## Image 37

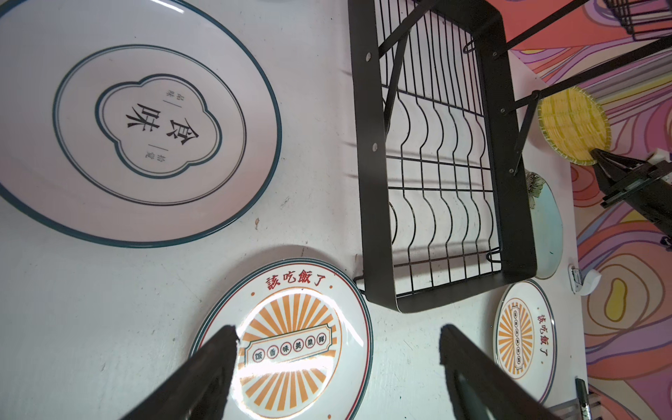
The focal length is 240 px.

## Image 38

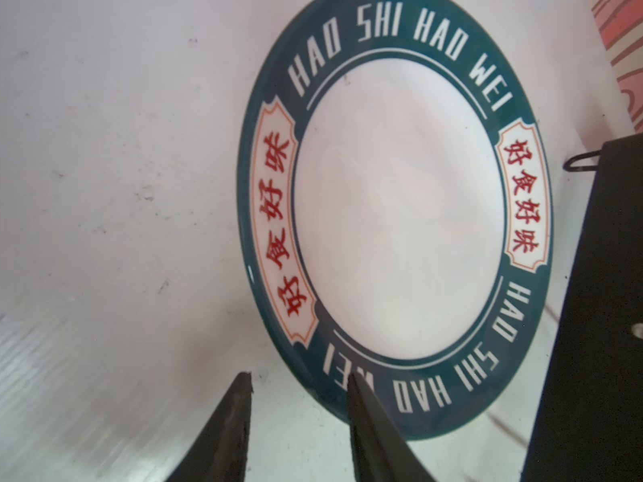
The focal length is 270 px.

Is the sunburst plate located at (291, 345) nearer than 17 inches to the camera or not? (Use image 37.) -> yes
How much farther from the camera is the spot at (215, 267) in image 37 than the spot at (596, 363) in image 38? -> 2.0 inches
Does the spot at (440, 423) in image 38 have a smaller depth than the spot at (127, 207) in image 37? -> yes
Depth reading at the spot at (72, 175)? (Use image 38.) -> 3.3 inches
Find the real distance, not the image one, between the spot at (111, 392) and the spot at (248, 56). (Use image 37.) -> 11.1 inches
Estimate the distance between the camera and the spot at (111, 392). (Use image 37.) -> 6.8 inches
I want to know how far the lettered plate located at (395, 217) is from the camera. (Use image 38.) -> 5.9 inches
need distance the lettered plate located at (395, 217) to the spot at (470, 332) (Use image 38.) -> 3.2 inches
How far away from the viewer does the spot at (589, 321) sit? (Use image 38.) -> 6.9 inches
